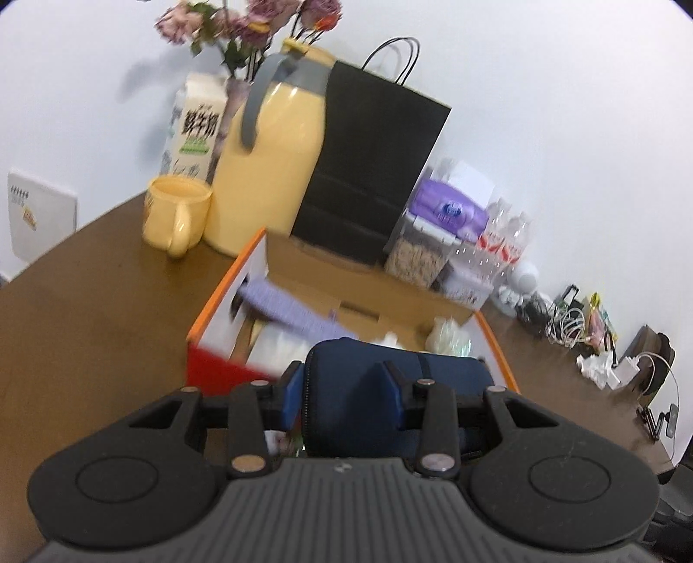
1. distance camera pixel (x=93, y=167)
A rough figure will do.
Somewhere near 61 cm.
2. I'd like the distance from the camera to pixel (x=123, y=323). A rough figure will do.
27 cm from the camera.
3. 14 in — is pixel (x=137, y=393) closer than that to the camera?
yes
